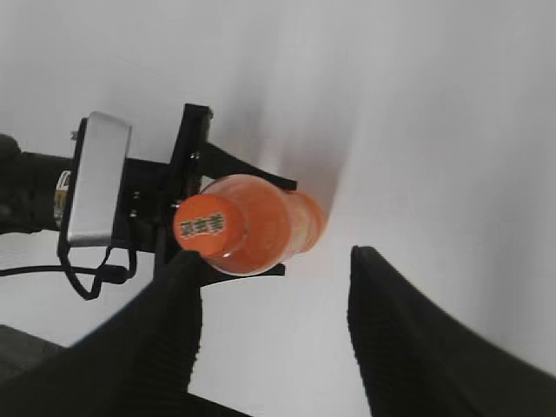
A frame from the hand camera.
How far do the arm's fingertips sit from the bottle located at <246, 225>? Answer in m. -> 0.093 m.
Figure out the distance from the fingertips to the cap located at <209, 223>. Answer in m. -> 0.083 m.
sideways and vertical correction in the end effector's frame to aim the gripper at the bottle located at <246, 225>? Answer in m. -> Left: 0.013 m; down: 0.030 m.
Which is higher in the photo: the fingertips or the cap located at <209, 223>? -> The cap located at <209, 223>.
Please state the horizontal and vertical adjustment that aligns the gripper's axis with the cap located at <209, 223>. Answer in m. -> Left: 0.029 m; down: 0.021 m.
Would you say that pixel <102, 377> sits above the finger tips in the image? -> No.
